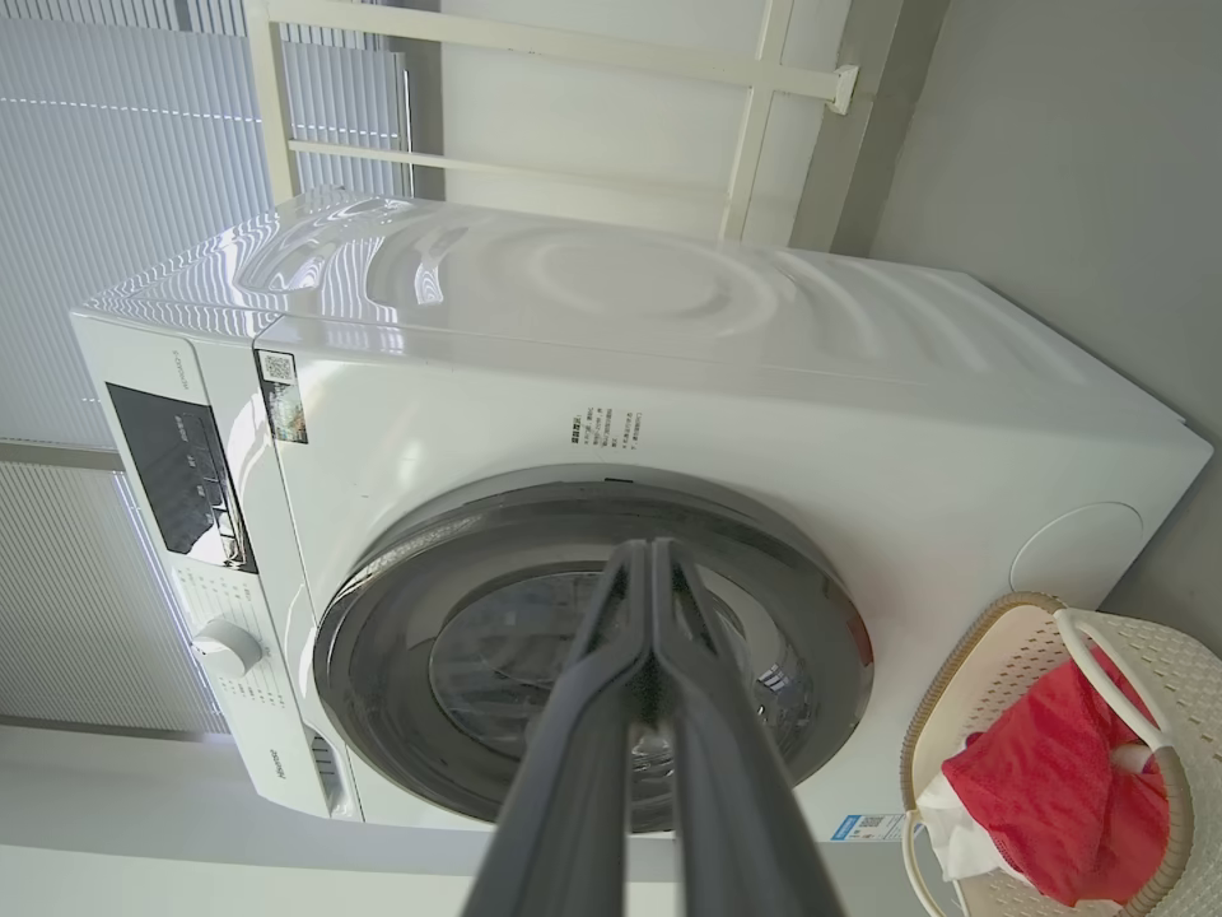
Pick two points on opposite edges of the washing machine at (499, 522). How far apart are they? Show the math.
Actual size ≈ 78.3 cm
Edges: (135, 484), (1110, 587)
Size in the image = √((1110 − 135)² + (587 − 484)²) = 980 px
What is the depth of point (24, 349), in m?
1.401
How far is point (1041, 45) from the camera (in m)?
0.714
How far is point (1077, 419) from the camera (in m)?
0.455
